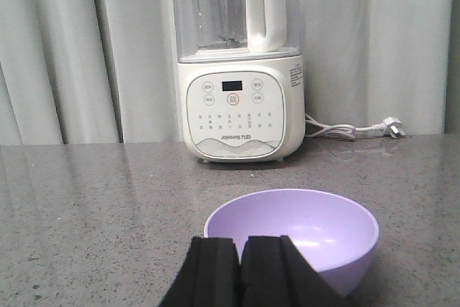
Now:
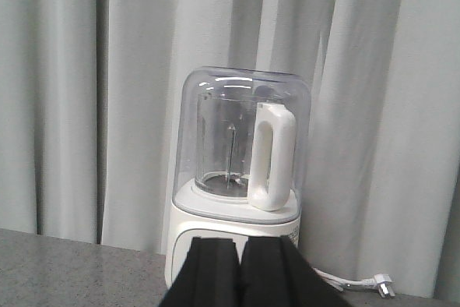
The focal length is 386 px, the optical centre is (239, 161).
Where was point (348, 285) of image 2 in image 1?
[359, 132]
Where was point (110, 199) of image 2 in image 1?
[124, 96]
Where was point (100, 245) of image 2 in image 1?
[123, 143]
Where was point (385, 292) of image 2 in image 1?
[396, 132]
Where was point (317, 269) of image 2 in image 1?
[328, 128]
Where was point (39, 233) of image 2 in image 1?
[64, 143]
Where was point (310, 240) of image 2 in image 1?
[318, 100]
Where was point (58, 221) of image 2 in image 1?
[81, 130]
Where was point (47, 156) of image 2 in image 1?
[58, 68]
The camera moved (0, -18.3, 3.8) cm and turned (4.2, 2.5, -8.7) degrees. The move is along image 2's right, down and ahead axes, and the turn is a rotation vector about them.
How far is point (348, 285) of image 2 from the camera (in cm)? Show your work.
Match in image 1: (359, 132)
Lens distortion: small
Without the rotation = (359, 132) rotated by (-4.2, -2.5, 8.7) degrees = (342, 177)
Parallax in y = 177 - 285 = -108 px
Pixels from centre = 177 - 161 = 16 px
Depth = (focal length · move down - pixels from centre · move ahead) / parallax = (386 · (-18.3) - 16 · 3.8) / (-108) = (-7063.8 - 60.8) / (-108) = -7124.6 / (-108) = 66.0 cm
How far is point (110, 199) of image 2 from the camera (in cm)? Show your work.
Match in image 1: (124, 96)
Lens distortion: small
Without the rotation = (124, 96) rotated by (-4.2, -2.5, 8.7) degrees = (116, 106)
Parallax in y = 106 - 199 = -93 px
Pixels from centre = 106 - 161 = -55 px
Depth = (focal length · move down - pixels from centre · move ahead) / parallax = (386 · (-18.3) - (-55) · 3.8) / (-93) = (-7063.8 - (-209)) / (-93) = -6854.8 / (-93) = 73.7 cm
